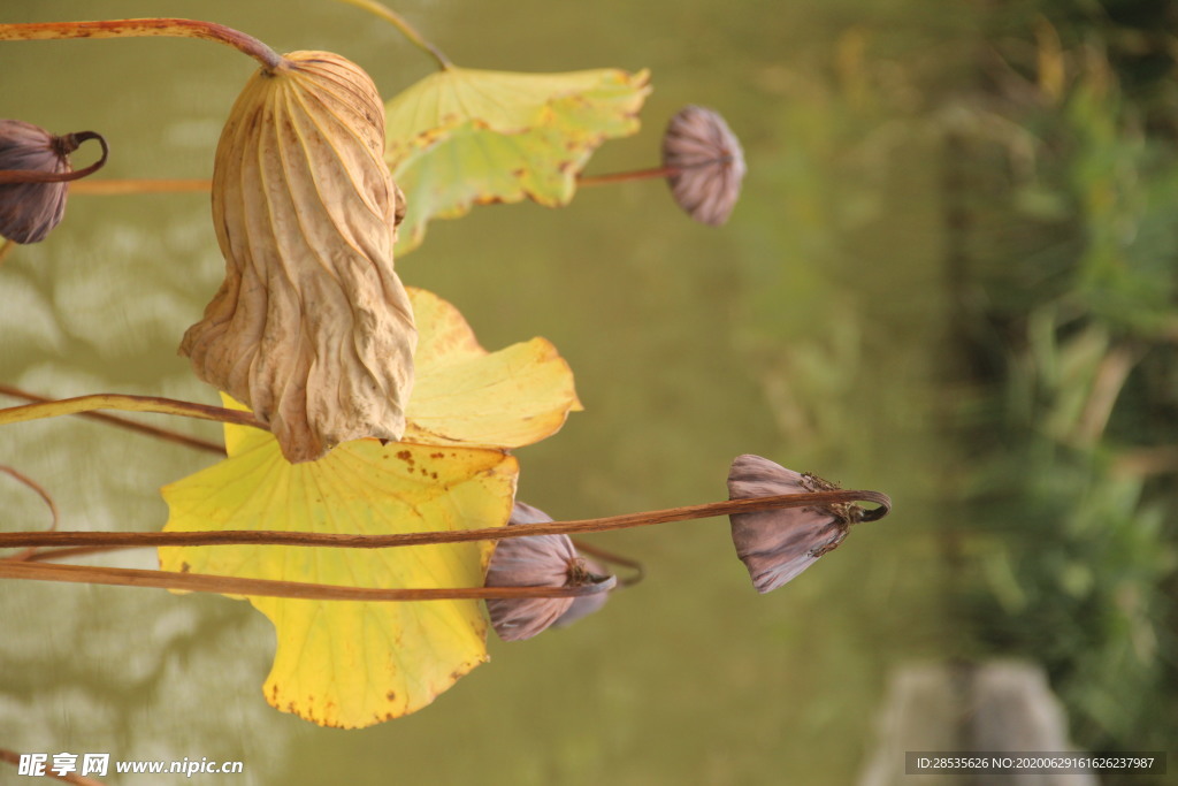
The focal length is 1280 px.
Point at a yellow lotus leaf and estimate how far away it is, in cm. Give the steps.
Location: (382, 501)
Endpoints: (265, 695), (537, 338)
Size in pixels = √((537 − 265)² + (695 − 338)²) = 449 px
Actual size ≈ 27.0 cm
Depth = focal length × actual size ÷ size in pixels = 1280 × 27.0 ÷ 449 = 77.0 cm
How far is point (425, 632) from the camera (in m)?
0.75
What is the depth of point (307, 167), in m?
0.66
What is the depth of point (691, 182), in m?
1.01
